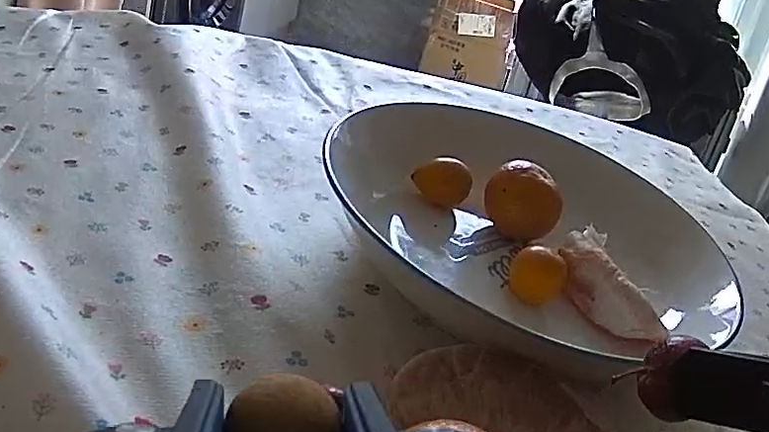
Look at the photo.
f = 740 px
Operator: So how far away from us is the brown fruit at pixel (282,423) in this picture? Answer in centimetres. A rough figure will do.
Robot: 13
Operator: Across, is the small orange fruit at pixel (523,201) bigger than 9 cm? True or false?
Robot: false
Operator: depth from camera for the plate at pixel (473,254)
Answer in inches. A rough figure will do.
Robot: 13
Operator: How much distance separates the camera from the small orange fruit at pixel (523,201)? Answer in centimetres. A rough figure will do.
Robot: 34
